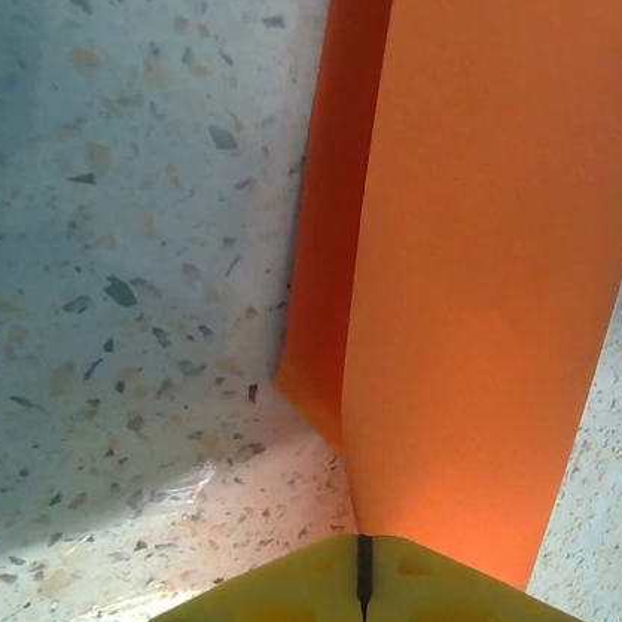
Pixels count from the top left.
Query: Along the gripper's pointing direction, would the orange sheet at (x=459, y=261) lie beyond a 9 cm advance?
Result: no
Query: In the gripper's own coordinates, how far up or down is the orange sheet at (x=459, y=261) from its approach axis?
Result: up by 3.6 cm
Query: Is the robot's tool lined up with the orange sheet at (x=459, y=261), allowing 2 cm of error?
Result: no
